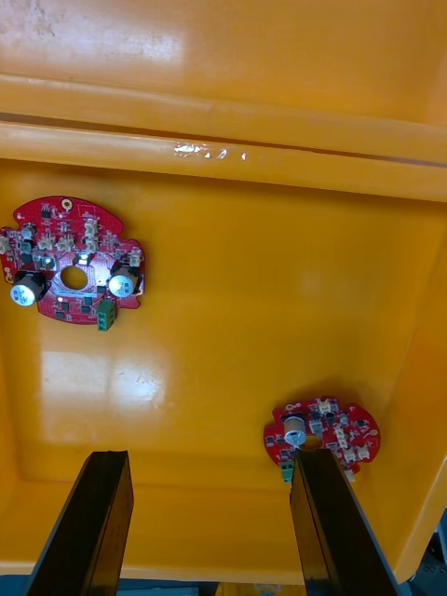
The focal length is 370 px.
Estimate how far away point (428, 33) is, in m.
0.197
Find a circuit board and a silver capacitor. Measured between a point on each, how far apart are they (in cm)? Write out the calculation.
Circuit board: at (46, 238), depth ≈ 22.2 cm
Silver capacitor: at (121, 282), depth ≈ 22.0 cm
Difference across the image ≈ 5.4 cm
Depth difference = 22.2 − 22.0 = 0.2 cm
Straight-line distance = √(difference across the image² + depth difference²) = √(5.4² + 0.2²) = 5.4 cm
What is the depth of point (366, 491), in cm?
31.4
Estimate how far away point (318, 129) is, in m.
0.155
